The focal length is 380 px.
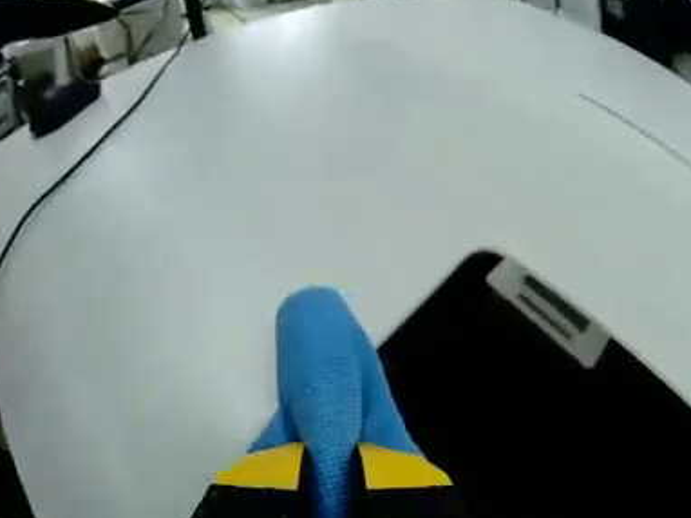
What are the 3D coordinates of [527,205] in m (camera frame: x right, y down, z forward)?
(0.115, -0.034, 0.221)

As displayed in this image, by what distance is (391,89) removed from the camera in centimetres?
32.1

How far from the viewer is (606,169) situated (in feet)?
0.843

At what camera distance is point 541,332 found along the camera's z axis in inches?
6.25

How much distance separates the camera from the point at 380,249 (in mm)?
196

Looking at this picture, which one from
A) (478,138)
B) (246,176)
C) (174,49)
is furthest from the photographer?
(174,49)

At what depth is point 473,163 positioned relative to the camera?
24.8 centimetres

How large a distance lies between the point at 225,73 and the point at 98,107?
15.0 cm

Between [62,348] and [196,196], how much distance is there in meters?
0.123

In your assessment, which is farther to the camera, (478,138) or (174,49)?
(174,49)

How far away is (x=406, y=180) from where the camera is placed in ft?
0.764

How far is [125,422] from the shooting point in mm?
132

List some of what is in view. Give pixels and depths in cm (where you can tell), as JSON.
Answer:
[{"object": "mirror", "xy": [579, 468]}, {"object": "blue cleaning cloth", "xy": [330, 377], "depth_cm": 12.0}, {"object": "white table", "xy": [344, 124], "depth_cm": 27.8}]

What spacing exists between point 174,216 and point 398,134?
0.545 ft

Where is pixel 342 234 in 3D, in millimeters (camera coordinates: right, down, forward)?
(-1, -13, 203)

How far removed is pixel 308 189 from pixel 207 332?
0.107m

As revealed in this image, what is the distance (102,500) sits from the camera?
0.355 feet

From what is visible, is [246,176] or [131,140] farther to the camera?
[131,140]
